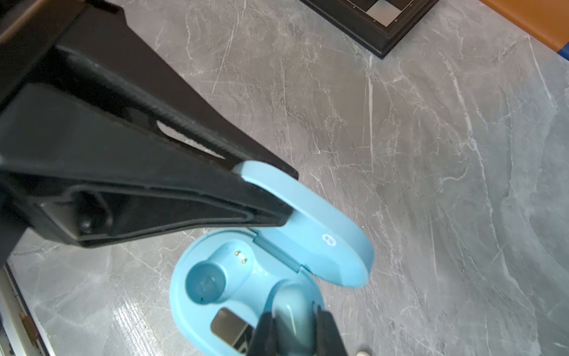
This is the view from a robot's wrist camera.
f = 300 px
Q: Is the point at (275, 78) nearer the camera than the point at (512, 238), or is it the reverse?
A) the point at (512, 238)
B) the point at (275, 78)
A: A) the point at (512, 238)
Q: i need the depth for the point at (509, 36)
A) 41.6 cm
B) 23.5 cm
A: A) 41.6 cm
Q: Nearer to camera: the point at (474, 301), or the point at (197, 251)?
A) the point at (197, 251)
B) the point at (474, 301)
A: A) the point at (197, 251)
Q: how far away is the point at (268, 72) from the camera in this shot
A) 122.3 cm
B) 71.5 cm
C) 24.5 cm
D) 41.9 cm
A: D) 41.9 cm
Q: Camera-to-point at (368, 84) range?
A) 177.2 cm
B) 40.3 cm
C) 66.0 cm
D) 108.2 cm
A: B) 40.3 cm
